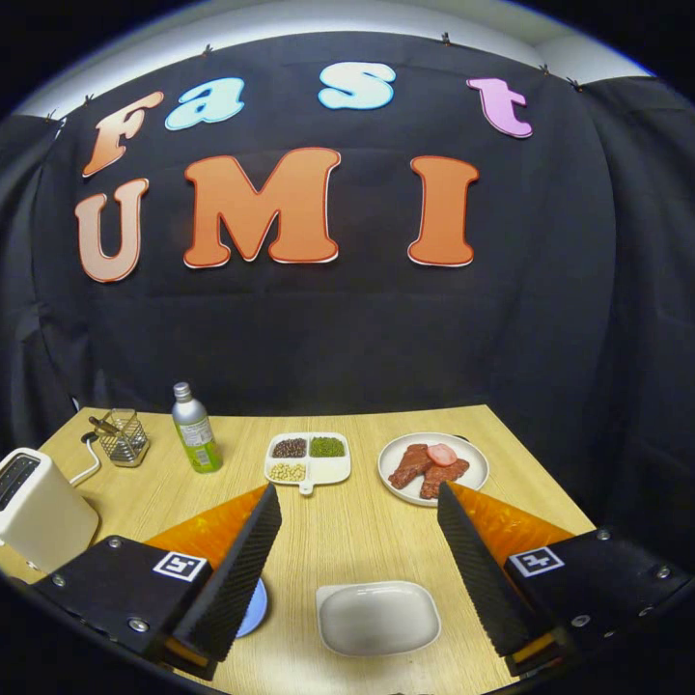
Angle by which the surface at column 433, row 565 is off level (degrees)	0°
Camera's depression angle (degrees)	20°
